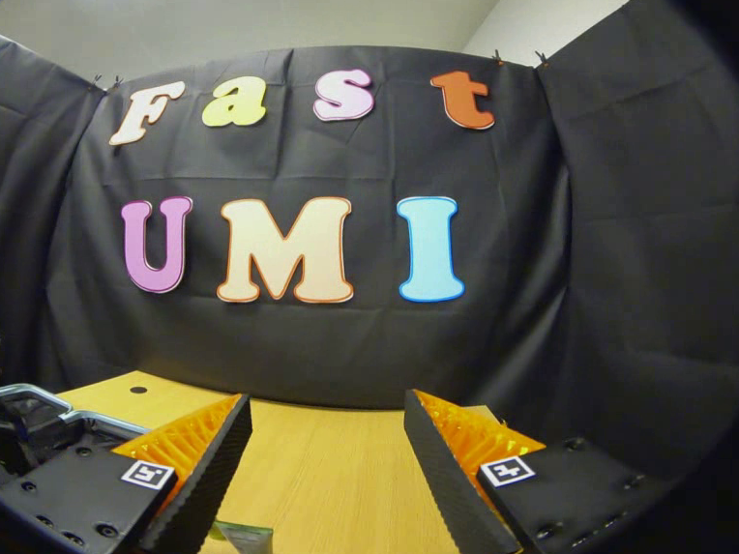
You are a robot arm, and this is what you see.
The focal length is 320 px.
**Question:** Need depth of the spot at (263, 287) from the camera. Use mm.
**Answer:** approx. 762 mm

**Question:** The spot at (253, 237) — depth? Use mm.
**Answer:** approx. 767 mm

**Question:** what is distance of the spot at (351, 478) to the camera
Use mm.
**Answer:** approx. 462 mm

